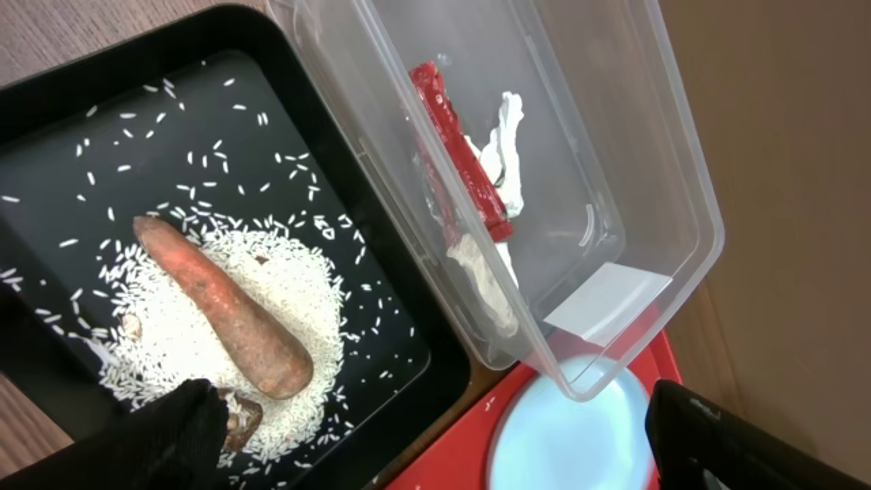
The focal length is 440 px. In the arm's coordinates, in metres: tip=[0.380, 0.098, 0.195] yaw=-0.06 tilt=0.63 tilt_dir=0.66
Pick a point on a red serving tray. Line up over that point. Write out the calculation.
Red serving tray: at (449, 467)
Going straight down, the gripper lands at: (275, 284)
Error right in the picture ≈ 0.129 m
Error up in the picture ≈ -0.153 m
Picture right, in the arm's axes = (cos(yaw), sin(yaw)) = (cos(-0.06), sin(-0.06)) = (0.998, -0.060)
Picture up, in the arm's axes = (-sin(yaw), cos(yaw)) = (0.060, 0.998)
Move = error right * picture right + error up * picture up = 0.129 * (0.998, -0.060) + (-0.153) * (0.060, 0.998) = (0.120, -0.160) m
Goal = tip + move = (0.380, 0.098) + (0.120, -0.160) = (0.500, -0.062) m
Length of the move = sqrt(0.120^2 + (-0.160)^2) = 0.200 m
Lined up to begin with (within 0.02 m)? 0.200 >= 0.02, so no
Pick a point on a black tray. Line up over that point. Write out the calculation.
Black tray: at (227, 38)
Going straight down, the gripper lands at: (275, 284)
Error right in the picture ≈ -0.026 m
Error up in the picture ≈ 0.141 m
Picture right, in the arm's axes = (cos(yaw), sin(yaw)) = (cos(-0.06), sin(-0.06)) = (0.998, -0.060)
Picture up, in the arm's axes = (-sin(yaw), cos(yaw)) = (0.060, 0.998)
Move = error right * picture right + error up * picture up = -0.026 * (0.998, -0.060) + 0.141 * (0.060, 0.998) = (-0.017, 0.142) m
Goal = tip + move = (0.380, 0.098) + (-0.017, 0.142) = (0.363, 0.240) m
Length of the move = sqrt((-0.017)^2 + 0.142^2) = 0.143 m
Lined up to begin with (within 0.02 m)? 0.143 >= 0.02, so no
